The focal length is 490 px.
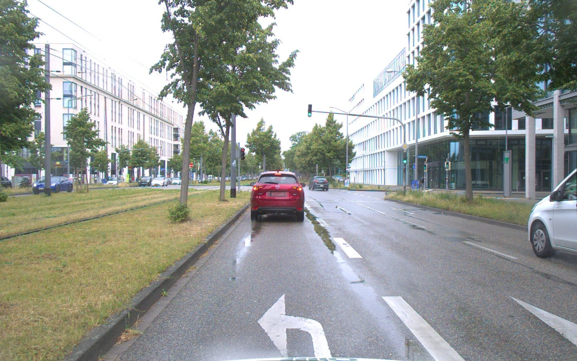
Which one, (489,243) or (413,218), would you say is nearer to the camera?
(489,243)

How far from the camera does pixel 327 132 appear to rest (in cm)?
7782

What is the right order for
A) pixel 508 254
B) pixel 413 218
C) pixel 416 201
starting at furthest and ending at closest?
pixel 416 201, pixel 413 218, pixel 508 254

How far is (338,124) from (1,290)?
2949 inches

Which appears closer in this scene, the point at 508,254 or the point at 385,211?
the point at 508,254

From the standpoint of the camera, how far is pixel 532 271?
7894 millimetres

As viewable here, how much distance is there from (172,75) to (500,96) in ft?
49.4

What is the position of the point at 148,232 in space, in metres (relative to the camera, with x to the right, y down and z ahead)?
(-3.50, 1.26, 11.78)

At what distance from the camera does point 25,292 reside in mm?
5699

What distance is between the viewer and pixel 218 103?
925 inches

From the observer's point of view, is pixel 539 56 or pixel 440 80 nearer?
pixel 539 56

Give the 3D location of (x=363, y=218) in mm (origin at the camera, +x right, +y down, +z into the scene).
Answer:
(2583, 1448, 17824)

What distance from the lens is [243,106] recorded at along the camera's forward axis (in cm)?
2659

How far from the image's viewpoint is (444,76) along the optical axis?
22.6 metres

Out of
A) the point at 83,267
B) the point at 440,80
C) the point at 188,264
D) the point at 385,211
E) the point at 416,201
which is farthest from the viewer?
the point at 416,201

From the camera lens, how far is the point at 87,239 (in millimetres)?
10446

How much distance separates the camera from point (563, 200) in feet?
29.7

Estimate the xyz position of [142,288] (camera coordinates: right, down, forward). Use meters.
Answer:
(-1.80, 1.27, 5.79)

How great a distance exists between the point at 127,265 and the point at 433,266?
5004 mm

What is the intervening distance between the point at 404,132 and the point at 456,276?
7385cm

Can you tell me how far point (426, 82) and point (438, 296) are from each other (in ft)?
59.4

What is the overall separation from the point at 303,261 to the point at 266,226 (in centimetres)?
612

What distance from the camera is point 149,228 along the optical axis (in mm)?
12550
